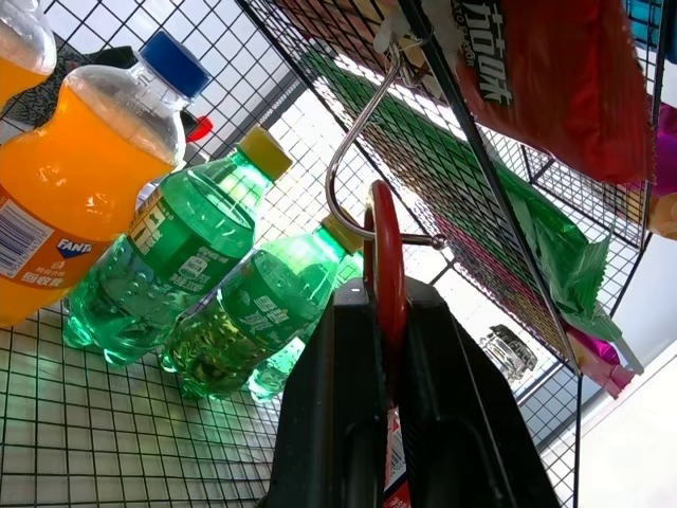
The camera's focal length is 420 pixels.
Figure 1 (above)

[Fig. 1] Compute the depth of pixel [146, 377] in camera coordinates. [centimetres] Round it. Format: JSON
{"value_cm": 26}
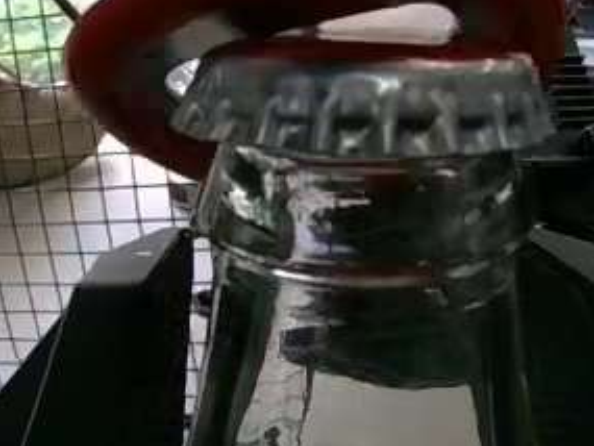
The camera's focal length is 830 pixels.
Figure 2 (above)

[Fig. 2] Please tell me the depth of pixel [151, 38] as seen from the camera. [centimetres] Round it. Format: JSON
{"value_cm": 8}
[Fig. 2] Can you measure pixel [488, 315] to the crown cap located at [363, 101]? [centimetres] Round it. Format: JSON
{"value_cm": 3}
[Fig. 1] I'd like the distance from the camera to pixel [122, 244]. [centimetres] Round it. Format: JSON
{"value_cm": 22}
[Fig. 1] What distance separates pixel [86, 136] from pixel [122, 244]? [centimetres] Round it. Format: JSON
{"value_cm": 6}
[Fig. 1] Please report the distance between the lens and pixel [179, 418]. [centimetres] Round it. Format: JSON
{"value_cm": 26}
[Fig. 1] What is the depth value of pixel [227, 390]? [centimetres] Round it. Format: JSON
{"value_cm": 28}
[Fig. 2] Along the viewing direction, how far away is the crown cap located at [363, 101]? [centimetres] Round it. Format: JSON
{"value_cm": 7}
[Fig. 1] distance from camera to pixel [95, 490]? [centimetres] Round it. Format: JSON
{"value_cm": 18}
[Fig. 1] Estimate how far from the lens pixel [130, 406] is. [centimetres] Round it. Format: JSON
{"value_cm": 23}
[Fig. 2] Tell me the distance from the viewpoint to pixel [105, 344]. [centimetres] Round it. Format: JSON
{"value_cm": 7}
